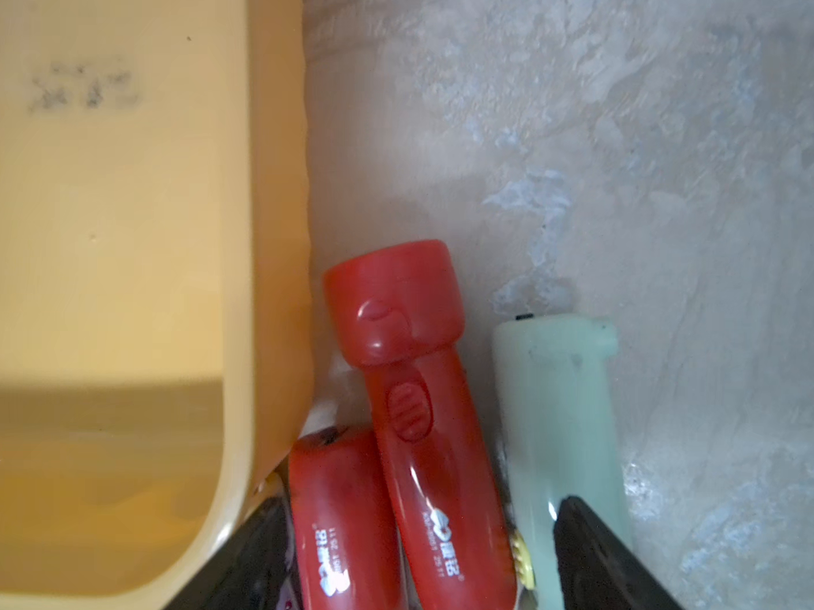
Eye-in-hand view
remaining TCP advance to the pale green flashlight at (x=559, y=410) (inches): 1.2
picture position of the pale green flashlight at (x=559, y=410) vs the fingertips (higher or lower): higher
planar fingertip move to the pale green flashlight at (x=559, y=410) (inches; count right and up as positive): (+1.6, +0.3)
